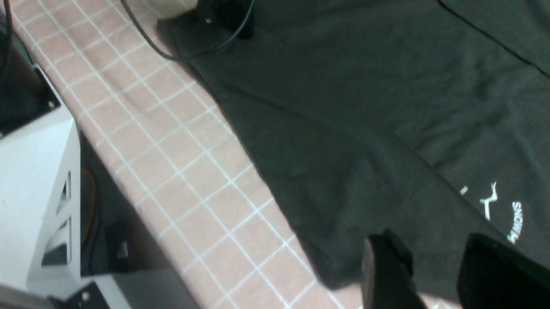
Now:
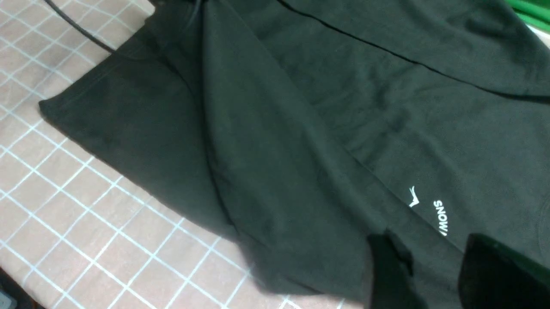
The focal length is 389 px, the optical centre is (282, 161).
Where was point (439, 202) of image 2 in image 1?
[518, 204]
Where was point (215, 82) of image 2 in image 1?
[320, 37]
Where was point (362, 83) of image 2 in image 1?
[467, 69]
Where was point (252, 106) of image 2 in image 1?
[350, 67]
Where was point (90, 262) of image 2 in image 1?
[175, 171]
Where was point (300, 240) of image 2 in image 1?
[369, 203]
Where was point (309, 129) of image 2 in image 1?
[401, 102]
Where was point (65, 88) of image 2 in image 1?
[181, 12]
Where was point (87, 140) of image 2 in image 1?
[192, 64]
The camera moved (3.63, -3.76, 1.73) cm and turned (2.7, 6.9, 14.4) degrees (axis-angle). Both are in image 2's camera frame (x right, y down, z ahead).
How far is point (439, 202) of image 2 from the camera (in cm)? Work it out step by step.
Same point in image 1: (518, 204)
Lens distortion: small
Corrected for the turn = (518, 204) rotated by (-2.7, -6.9, -14.4) degrees = (464, 168)
Shift in y = 168 − 202 = -34 px
Pixels from centre = 168 − 161 = 7 px
Depth = (focal length × move down − pixels from centre × move ahead) ÷ shift = (389 × (-3.76) − 7 × 1.73) ÷ (-34) = (-1462.64 − 12.11) ÷ (-34) = -1474.75 ÷ (-34) = 43.4 cm
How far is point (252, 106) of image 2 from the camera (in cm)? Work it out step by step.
Same point in image 1: (350, 67)
Lens distortion: small
Corrected for the turn = (350, 67) rotated by (-2.7, -6.9, -14.4) degrees = (280, 79)
Shift in x = 280 − 252 = 28 px
Pixels from centre = 280 − 282 = -2 px
Depth = (focal length × move right − pixels from centre × move ahead) ÷ shift = (389 × 3.63 − (-2) × 1.73) ÷ 28 = (1412.07 − (-3.46)) ÷ 28 = 1415.53 ÷ 28 = 50.6 cm
